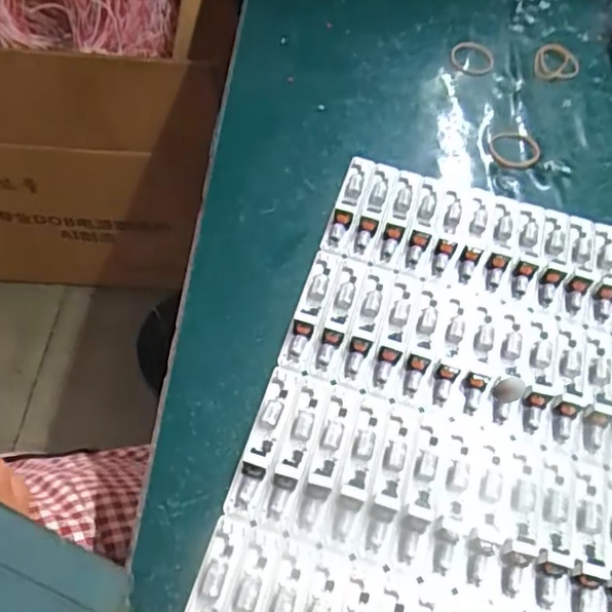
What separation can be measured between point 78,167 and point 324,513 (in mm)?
749

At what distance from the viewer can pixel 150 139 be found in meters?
0.84

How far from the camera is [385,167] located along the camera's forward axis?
38.1 centimetres

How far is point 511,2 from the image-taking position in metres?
0.48

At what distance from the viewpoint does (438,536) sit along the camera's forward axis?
27.2 centimetres

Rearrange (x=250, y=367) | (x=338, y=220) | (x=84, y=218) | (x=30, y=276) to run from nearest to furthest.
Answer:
(x=250, y=367) → (x=338, y=220) → (x=84, y=218) → (x=30, y=276)

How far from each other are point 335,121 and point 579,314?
0.621ft

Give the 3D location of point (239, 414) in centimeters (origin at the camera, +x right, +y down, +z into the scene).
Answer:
(-3.2, 5.2, 29.8)

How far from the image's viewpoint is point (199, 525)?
10.73 inches

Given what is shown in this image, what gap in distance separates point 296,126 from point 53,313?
0.89 meters

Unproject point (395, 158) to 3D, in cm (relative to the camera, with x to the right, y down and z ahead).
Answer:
(5.6, -9.1, 38.7)

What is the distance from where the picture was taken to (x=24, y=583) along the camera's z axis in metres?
0.16

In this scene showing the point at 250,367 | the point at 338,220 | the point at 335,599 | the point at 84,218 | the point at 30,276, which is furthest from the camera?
the point at 30,276

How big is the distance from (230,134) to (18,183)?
2.116 ft

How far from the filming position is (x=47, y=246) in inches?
41.29

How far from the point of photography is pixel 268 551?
0.878 ft

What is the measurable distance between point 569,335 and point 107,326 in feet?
3.02

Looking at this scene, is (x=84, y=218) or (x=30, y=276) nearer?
(x=84, y=218)

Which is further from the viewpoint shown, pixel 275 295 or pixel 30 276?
pixel 30 276

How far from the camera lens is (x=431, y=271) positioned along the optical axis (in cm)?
34.4

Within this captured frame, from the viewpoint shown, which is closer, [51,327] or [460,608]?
[460,608]

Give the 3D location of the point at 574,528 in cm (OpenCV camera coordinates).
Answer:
(12.0, 9.9, 27.9)

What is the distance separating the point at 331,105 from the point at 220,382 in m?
0.21
